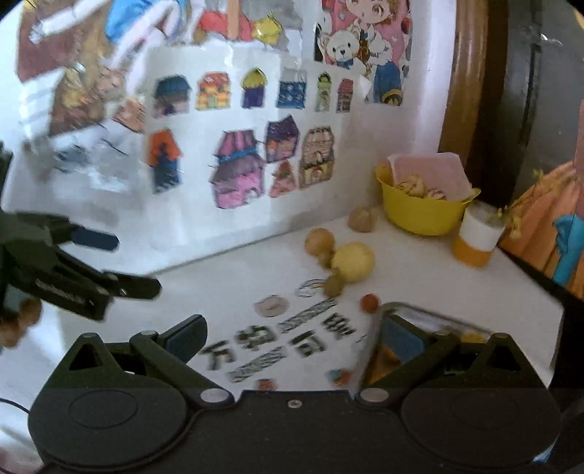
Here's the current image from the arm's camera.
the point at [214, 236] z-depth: 377 mm
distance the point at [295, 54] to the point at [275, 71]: 48 mm
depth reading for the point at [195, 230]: 356 mm
